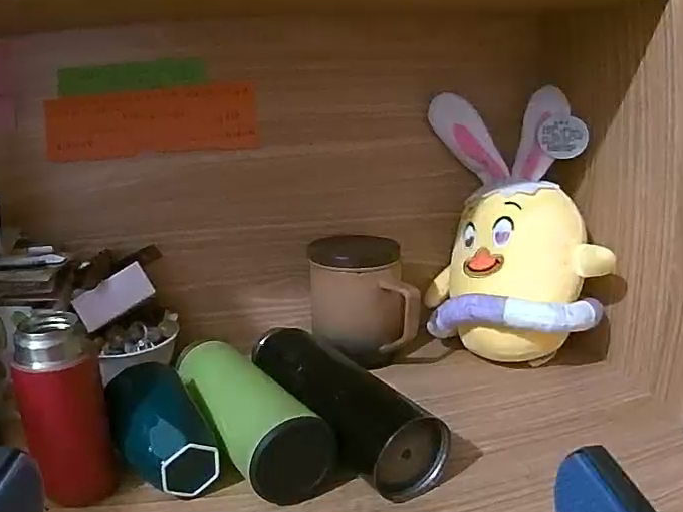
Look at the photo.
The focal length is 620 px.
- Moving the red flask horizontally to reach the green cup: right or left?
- right
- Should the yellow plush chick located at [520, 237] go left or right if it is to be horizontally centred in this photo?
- left
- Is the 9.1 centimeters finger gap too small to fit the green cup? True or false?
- false
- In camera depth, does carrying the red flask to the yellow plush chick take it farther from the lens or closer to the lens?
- farther
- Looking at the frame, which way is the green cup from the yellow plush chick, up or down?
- down
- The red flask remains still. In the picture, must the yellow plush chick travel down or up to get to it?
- down
